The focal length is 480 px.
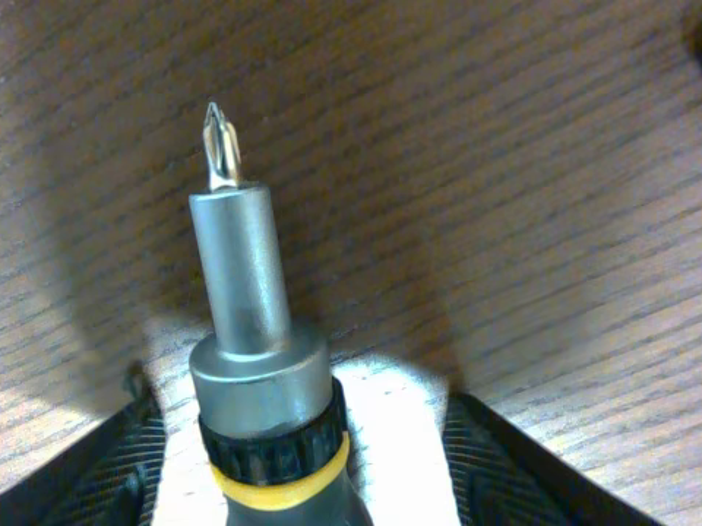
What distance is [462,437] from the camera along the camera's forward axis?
0.089 meters

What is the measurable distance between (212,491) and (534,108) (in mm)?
98

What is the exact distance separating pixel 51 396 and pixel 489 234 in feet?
0.293

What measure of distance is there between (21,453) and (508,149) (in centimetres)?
11.3

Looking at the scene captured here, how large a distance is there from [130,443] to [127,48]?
0.063m

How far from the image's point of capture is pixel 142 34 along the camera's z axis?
0.067m

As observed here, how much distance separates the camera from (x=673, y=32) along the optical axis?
7.4 centimetres

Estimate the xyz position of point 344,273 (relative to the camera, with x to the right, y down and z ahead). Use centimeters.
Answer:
(-0.1, 0.2, 8.4)

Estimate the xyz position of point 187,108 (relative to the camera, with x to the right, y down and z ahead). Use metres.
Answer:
(-0.026, -0.024, 0.072)

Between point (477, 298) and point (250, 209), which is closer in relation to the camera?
point (250, 209)

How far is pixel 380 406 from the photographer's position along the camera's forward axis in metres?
0.096

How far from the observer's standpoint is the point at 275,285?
6.9 cm

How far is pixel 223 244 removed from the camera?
65 mm

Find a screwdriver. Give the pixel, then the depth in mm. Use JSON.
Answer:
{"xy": [255, 351], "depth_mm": 68}

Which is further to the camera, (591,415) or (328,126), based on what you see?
(591,415)

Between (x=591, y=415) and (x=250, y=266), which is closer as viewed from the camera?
(x=250, y=266)

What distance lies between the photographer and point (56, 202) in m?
0.075

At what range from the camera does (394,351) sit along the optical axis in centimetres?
9.1
